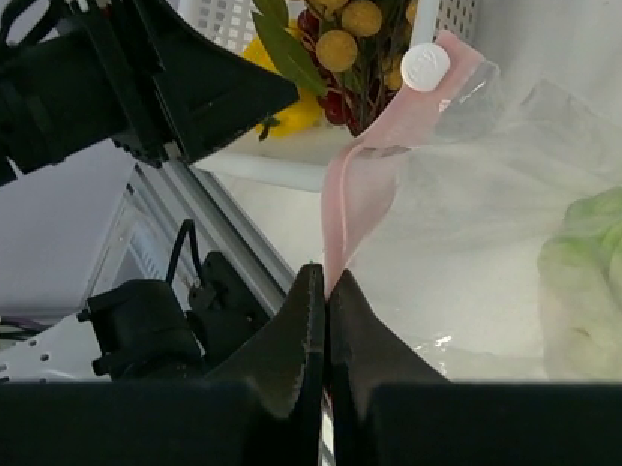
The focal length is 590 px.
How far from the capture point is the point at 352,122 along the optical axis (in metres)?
0.44

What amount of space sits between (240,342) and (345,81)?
0.799 ft

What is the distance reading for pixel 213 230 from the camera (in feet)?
2.01

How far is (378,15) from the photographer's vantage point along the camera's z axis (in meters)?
0.36

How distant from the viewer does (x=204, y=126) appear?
30.7 centimetres

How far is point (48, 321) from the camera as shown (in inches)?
31.87

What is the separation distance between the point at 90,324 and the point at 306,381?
0.41 meters

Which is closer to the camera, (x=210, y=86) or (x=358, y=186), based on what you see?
(x=358, y=186)

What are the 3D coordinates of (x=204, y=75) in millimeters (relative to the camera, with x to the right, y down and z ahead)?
(-55, -81, 301)

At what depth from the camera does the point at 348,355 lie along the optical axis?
3.51 inches

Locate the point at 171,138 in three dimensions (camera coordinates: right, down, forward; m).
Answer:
(-0.070, -0.048, 0.297)

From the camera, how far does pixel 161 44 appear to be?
279mm

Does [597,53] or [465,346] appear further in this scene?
[465,346]

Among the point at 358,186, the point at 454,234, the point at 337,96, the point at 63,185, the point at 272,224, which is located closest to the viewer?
the point at 358,186

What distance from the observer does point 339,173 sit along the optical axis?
15.8 centimetres

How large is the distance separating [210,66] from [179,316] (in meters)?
0.23

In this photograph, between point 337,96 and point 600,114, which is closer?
point 600,114

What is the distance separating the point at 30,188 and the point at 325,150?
408 millimetres

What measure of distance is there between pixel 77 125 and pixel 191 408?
0.880 ft

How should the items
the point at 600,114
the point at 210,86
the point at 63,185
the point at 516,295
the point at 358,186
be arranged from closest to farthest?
1. the point at 358,186
2. the point at 210,86
3. the point at 600,114
4. the point at 516,295
5. the point at 63,185

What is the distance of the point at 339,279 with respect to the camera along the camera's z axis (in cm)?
13.2

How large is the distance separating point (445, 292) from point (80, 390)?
0.40 metres

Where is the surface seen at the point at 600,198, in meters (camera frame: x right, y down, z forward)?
(0.170, -0.020, 0.337)
